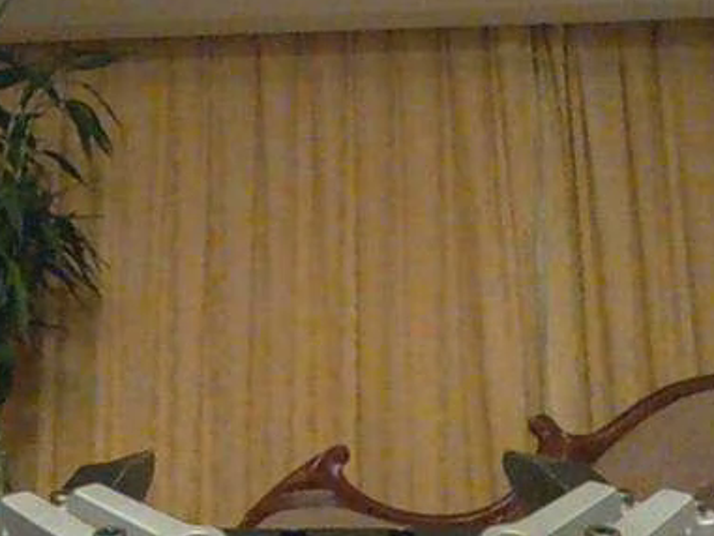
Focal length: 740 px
Calculate the distance from the spot at pixel <126, 291> to the spot at pixel <319, 261>. Give it in m.
Answer:
0.7
How far away does the spot at pixel <126, 291> sit from the point where this was shot? Give it in m.
Answer:
2.6
How far is the spot at pixel <426, 342> from where the picture was taken? Give it in m.
Answer:
2.6
distance from camera to the spot at pixel <638, 387>? Give it in m.
Answer:
2.5
Tell me the distance from the viewpoint to the spot at pixel <433, 403>. Give it in m.
Answer:
2.5
what depth is the spot at pixel <104, 113> at
Give it in m.
Answer:
2.6
